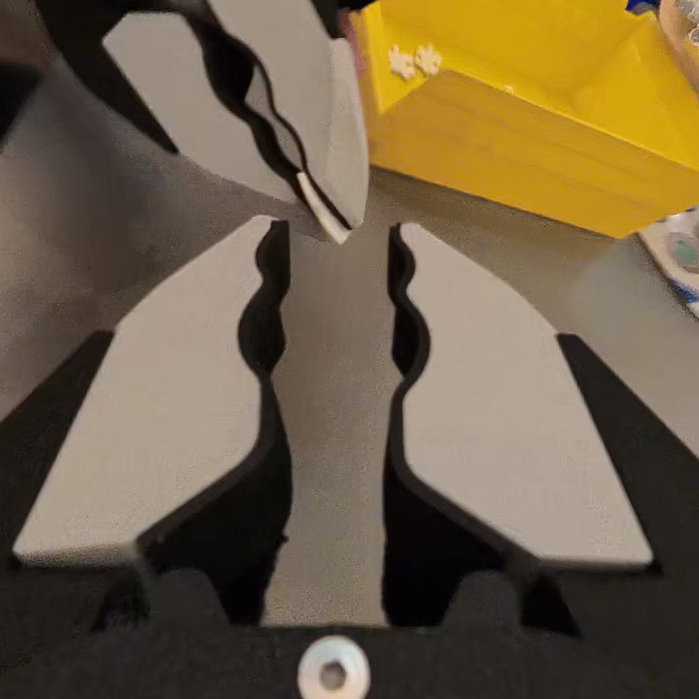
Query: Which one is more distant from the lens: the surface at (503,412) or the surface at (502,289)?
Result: the surface at (502,289)
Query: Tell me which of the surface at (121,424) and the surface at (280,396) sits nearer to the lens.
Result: The surface at (121,424) is nearer.
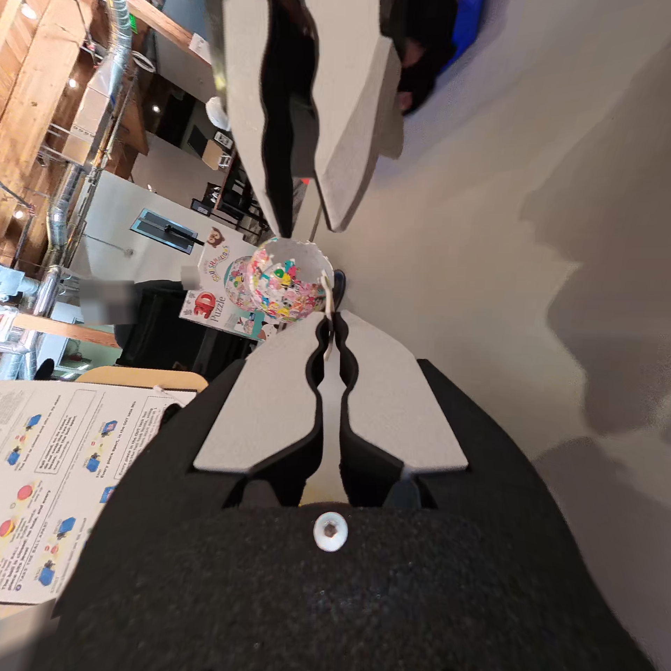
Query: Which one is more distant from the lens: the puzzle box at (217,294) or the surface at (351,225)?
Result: the puzzle box at (217,294)
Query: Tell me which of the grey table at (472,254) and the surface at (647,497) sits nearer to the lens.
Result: The surface at (647,497) is nearer.
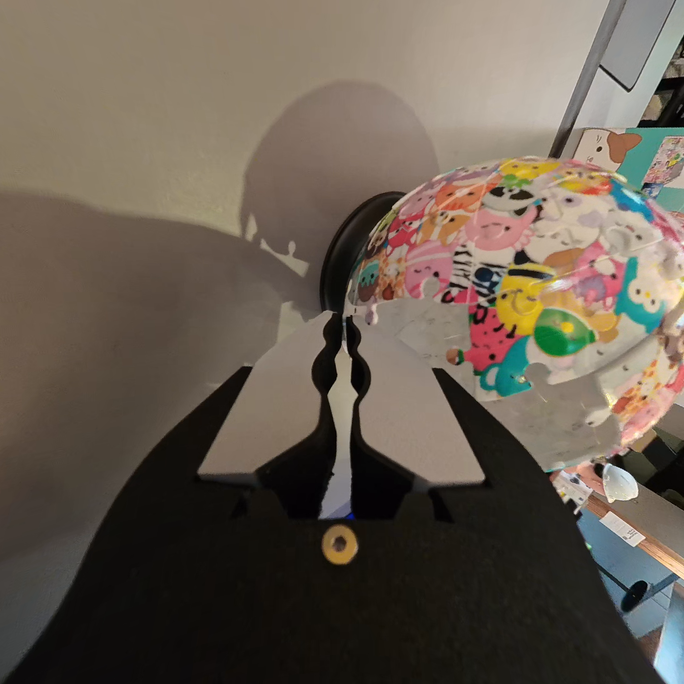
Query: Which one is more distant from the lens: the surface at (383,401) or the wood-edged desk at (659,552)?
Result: the wood-edged desk at (659,552)
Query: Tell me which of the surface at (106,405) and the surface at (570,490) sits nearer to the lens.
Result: The surface at (106,405) is nearer.
